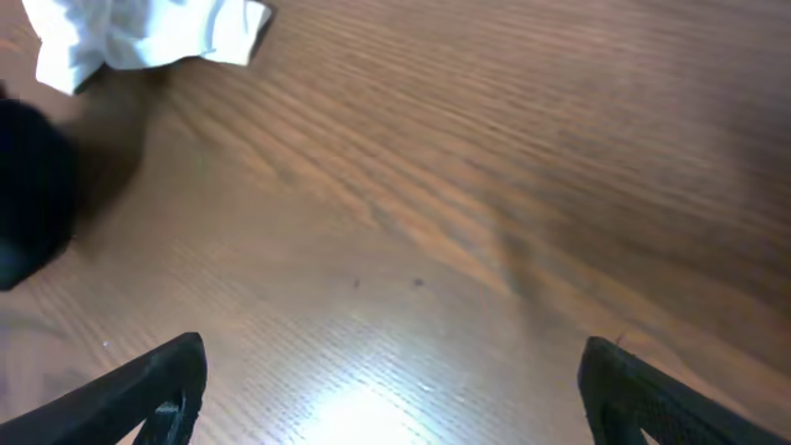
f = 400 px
<question>Measure how far the cloth at (x=132, y=35) is from the gripper's fingertips. Measure in centimetres. Format: JSON</question>
<answer>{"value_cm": 38.9}</answer>
